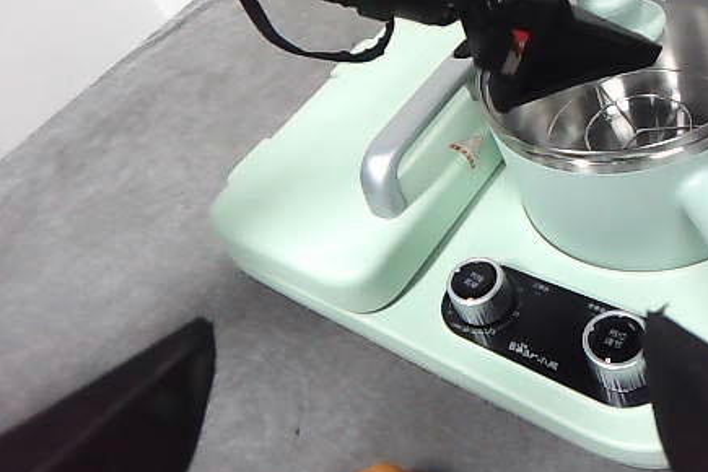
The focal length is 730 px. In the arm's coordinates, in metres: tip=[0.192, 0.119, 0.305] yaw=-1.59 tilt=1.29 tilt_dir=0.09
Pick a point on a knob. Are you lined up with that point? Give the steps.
Knob: at (477, 287)
Spot straight below the gripper: below the picture
Error right in the picture ≈ -0.047 m
Error up in the picture ≈ 0.193 m
Picture right, in the arm's axes = (cos(yaw), sin(yaw)) = (cos(-1.59), sin(-1.59)) = (-0.019, -1.000)
Picture up, in the arm's axes = (-sin(yaw), cos(yaw)) = (1.000, -0.019)
Move = error right · picture right + error up · picture up = -0.047 · (-0.019, -1.000) + 0.193 · (1.000, -0.019) = (0.194, 0.043) m
Goal = tip + move = (0.192, 0.119) + (0.194, 0.043) = (0.386, 0.162) m
Distance to move = √(0.194² + 0.043²) = 0.199 m
Lined up (within 0.02 m)? 0.199 ≥ 0.02, so no
